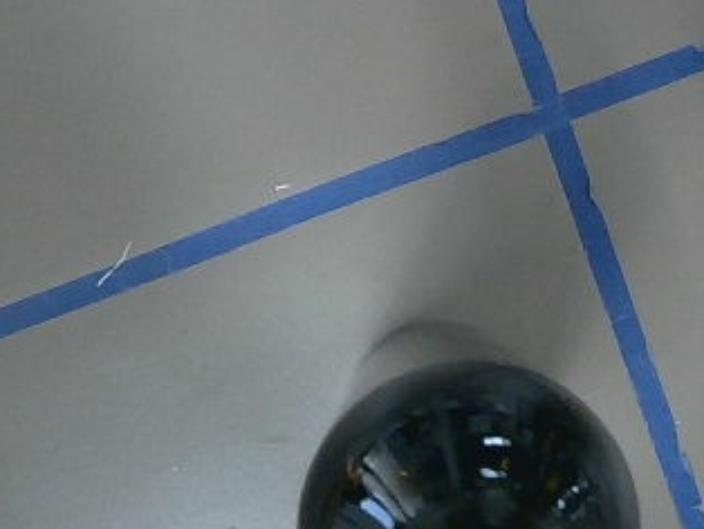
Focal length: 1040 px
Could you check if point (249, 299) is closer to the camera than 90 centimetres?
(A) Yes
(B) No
(A)
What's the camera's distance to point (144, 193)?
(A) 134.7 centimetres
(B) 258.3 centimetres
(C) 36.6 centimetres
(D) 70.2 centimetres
(C)
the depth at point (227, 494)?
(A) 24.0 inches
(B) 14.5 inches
(B)
